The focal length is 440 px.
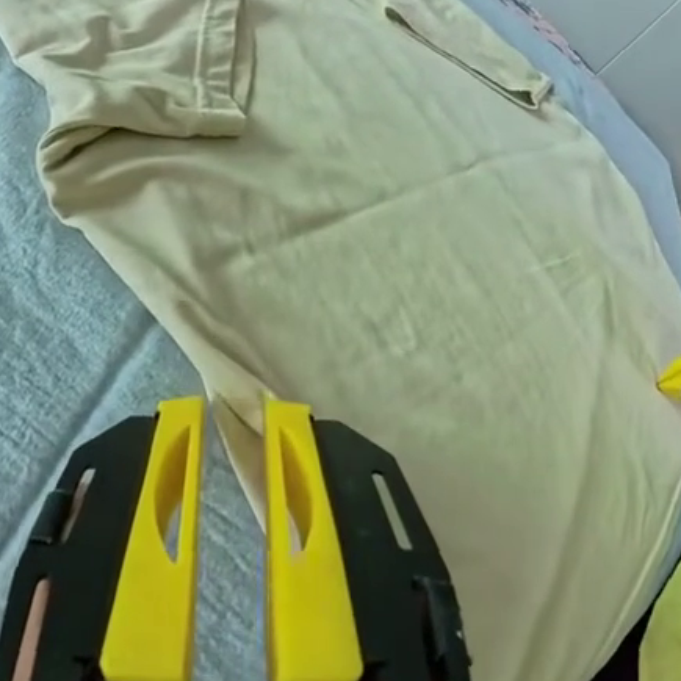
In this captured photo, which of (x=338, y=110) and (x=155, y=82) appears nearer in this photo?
(x=155, y=82)

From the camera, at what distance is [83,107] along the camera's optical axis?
0.659 ft

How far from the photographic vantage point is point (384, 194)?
326 millimetres

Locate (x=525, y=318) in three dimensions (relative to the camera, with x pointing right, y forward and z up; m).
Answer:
(0.152, 0.356, 0.021)

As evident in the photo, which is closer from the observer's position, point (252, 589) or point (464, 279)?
point (252, 589)

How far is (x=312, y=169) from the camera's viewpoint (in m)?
0.301

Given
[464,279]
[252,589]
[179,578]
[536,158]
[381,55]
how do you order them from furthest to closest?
[536,158], [381,55], [464,279], [252,589], [179,578]

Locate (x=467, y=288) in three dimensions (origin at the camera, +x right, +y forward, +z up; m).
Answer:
(0.095, 0.331, 0.040)

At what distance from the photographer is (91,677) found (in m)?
0.045

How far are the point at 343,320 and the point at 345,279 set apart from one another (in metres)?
0.029

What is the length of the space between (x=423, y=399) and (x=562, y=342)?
180 millimetres

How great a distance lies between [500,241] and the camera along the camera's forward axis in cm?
37.7

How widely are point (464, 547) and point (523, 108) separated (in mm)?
539

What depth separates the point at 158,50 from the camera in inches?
10.83

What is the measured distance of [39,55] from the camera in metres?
0.225

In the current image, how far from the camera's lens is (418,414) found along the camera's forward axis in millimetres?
269

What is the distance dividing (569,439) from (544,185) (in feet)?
0.917

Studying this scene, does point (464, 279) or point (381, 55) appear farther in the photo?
point (381, 55)

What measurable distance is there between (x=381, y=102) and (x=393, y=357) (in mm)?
244

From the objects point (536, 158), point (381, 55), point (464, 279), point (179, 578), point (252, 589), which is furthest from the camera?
point (536, 158)

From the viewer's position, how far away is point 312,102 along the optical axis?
13.13 inches

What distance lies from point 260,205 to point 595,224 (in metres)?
0.432

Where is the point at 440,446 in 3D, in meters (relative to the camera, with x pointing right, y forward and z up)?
(0.064, 0.269, -0.063)
